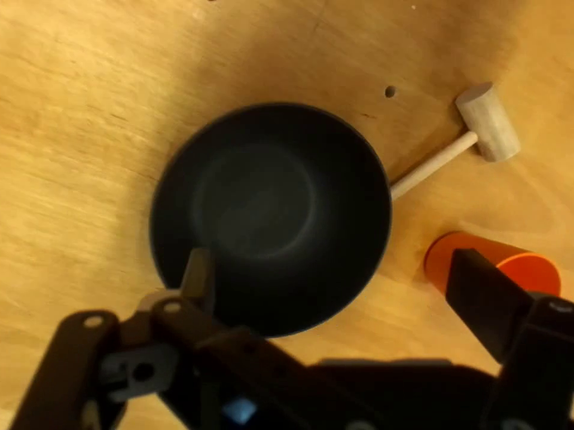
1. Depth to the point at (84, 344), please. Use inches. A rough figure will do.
Approximately 4 inches
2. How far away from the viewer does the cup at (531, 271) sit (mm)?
Approximately 367 millimetres
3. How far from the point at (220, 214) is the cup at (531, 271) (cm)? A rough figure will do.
Approximately 25 centimetres
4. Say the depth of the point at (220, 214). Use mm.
Approximately 351 millimetres
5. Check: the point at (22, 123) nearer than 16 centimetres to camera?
No
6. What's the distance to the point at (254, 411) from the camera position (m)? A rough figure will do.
Approximately 0.08 metres
